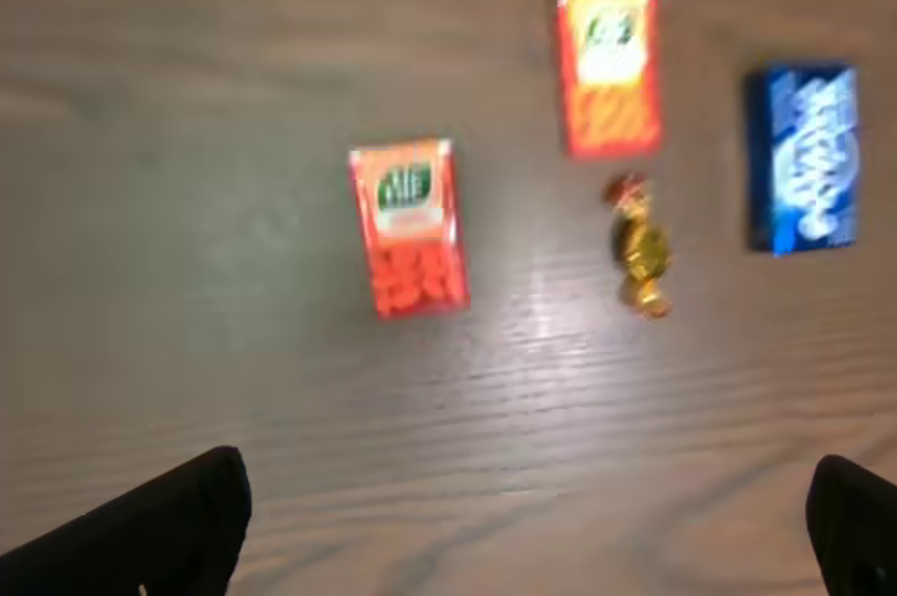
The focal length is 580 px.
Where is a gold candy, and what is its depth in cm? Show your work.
Position in the image: (642, 254)
Opposite edges: (632, 175), (649, 316)
Apparent size = √((649 - 632)² + (316 - 175)²) = 142 px
Real size ≈ 6.1 cm
Distance = focal length × real size / apparent size = 580 × 6.1 / 142 = 24.9 cm
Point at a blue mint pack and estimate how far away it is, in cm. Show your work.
Position in the image: (802, 94)
Opposite edges: (800, 63), (806, 250)
Apparent size = √((806 - 800)² + (250 - 63)²) = 187 px
Real size ≈ 7.8 cm
Distance = focal length × real size / apparent size = 580 × 7.8 / 187 = 24.2 cm
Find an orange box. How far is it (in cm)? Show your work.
Position in the image: (606, 6)
Opposite edges: (561, 69), (654, 67)
Apparent size = √((654 - 561)² + (69 - 67)²) = 93 px
Real size ≈ 4.0 cm
Distance = focal length × real size / apparent size = 580 × 4.0 / 93 = 24.9 cm
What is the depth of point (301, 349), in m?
0.230
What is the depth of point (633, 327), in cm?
25.7
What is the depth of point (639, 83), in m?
0.241
